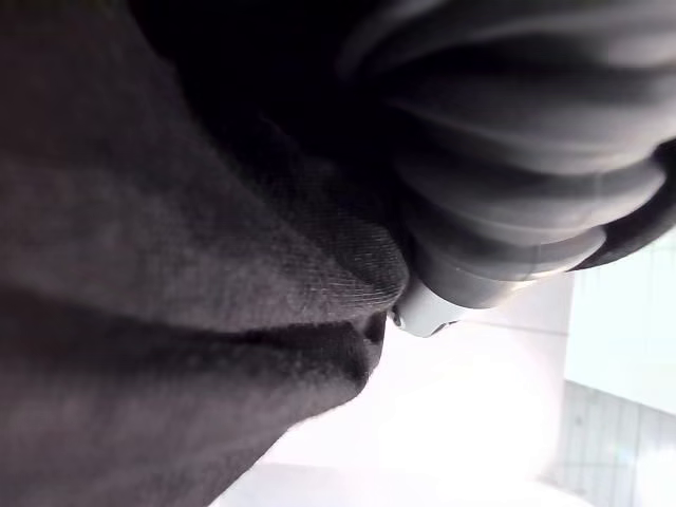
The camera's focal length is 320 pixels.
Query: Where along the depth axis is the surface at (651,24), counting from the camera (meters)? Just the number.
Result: 0.040
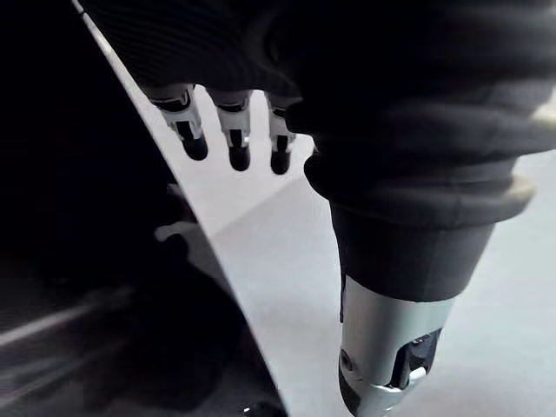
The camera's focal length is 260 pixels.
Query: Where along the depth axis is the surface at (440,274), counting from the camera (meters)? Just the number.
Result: 0.067
